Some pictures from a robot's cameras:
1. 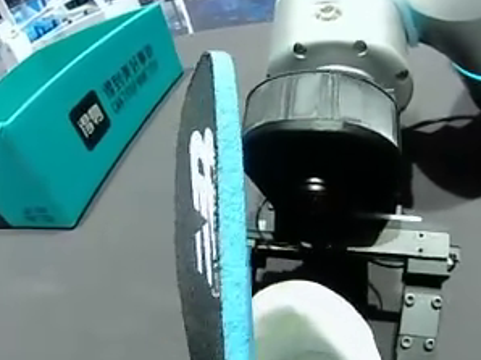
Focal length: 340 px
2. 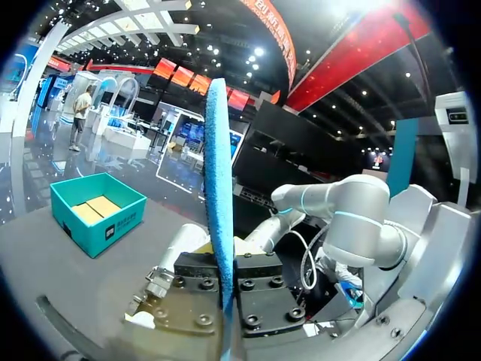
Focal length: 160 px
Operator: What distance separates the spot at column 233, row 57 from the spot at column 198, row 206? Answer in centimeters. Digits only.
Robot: 524.7
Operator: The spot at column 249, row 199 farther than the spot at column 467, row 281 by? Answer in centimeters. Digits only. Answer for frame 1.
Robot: 11.0
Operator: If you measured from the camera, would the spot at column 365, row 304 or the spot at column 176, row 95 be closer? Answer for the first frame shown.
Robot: spot at column 365, row 304
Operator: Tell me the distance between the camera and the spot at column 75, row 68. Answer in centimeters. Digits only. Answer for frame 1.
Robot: 34.1
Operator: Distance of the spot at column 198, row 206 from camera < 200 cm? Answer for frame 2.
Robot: no
